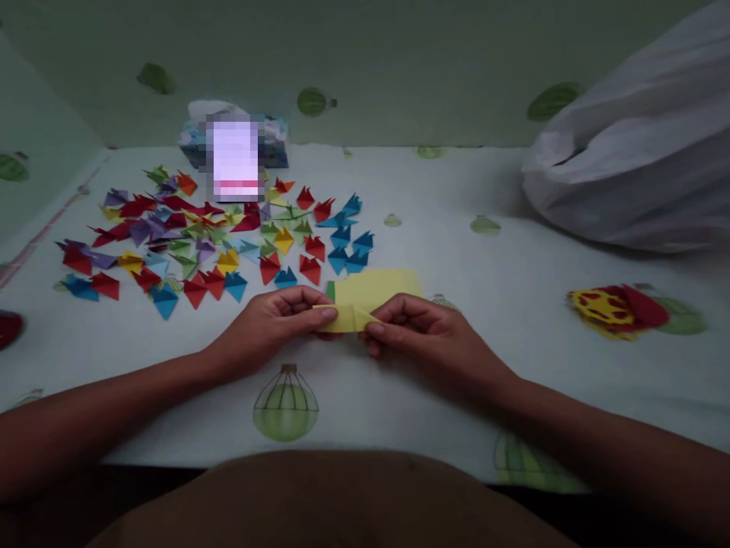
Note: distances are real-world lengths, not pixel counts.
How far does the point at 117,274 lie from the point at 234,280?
0.551 ft

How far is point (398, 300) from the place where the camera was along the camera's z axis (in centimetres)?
22.3

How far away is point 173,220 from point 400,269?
34.0cm

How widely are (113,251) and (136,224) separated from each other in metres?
0.060

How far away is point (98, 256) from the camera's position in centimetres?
25.0

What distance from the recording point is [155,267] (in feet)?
0.863

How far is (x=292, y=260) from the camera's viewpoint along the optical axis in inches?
12.14

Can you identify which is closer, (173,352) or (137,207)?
(173,352)

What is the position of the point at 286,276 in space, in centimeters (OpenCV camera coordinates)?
(-9.5, 0.4, 27.6)

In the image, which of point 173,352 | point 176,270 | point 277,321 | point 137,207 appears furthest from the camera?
point 137,207

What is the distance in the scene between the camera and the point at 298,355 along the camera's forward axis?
9.56 inches

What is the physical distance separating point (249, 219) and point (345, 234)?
0.479ft

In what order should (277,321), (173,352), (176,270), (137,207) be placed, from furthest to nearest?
(137,207) → (176,270) → (173,352) → (277,321)

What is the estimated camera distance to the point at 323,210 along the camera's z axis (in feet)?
1.165

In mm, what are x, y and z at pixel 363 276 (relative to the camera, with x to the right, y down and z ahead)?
(-4, 4, 311)

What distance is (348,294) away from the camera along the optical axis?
28.9 cm

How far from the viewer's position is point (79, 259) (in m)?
0.242

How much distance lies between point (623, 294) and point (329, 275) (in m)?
0.351

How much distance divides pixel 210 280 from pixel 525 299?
38.9 cm

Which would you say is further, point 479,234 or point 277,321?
point 479,234

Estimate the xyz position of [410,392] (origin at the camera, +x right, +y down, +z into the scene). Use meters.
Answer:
(0.045, 0.160, 0.253)

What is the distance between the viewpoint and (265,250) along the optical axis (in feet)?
0.983
